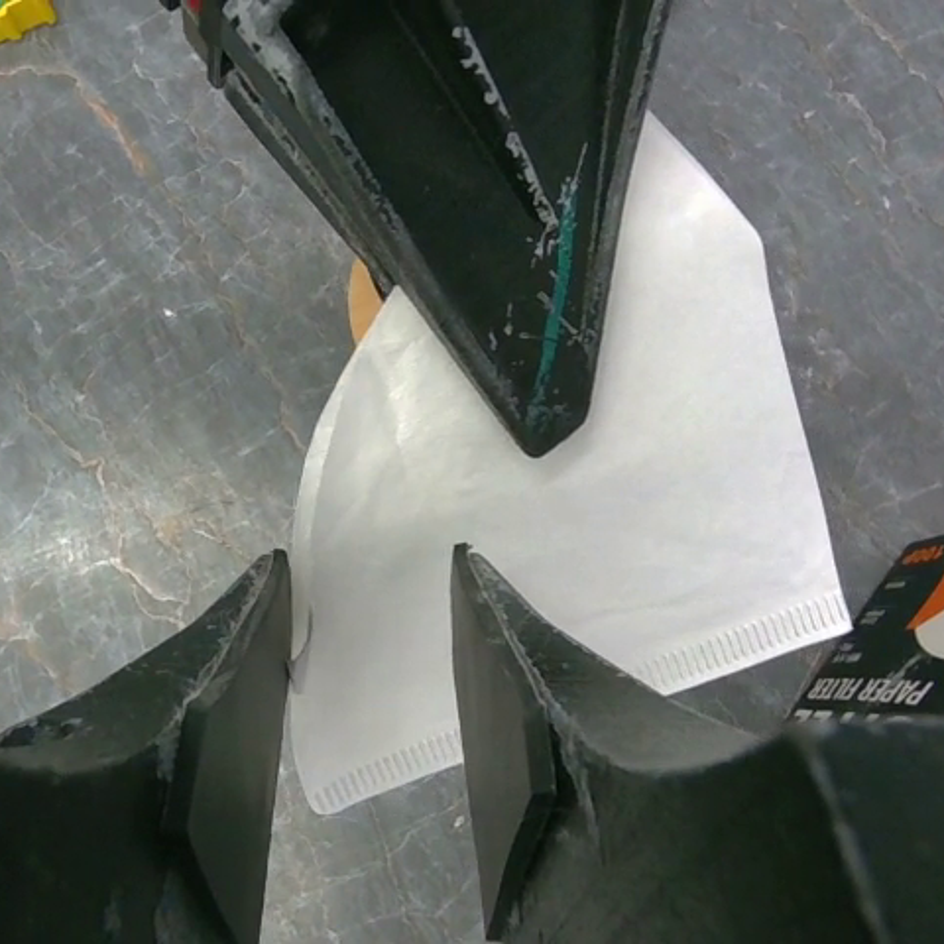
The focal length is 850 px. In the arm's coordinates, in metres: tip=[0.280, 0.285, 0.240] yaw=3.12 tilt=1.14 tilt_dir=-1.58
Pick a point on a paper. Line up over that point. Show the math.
Paper: at (651, 531)
Going straight down, the gripper lands at: (370, 570)
Error right in the picture ≈ 0.052 m
Error up in the picture ≈ 0.008 m
Picture right, in the arm's axes = (cos(yaw), sin(yaw)) = (cos(3.12), sin(3.12)) = (-1.000, 0.022)
Picture up, in the arm's axes = (-sin(yaw), cos(yaw)) = (-0.022, -1.000)
Move = error right * picture right + error up * picture up = 0.052 * (-1.000, 0.022) + 0.008 * (-0.022, -1.000) = (-0.052, -0.007) m
Target = tip + move = (0.280, 0.285) + (-0.052, -0.007) = (0.228, 0.278) m
Distance to move = sqrt((-0.052)^2 + (-0.007)^2) = 0.052 m
Lined up to begin with (within 0.02 m)? 0.052 >= 0.02, so no
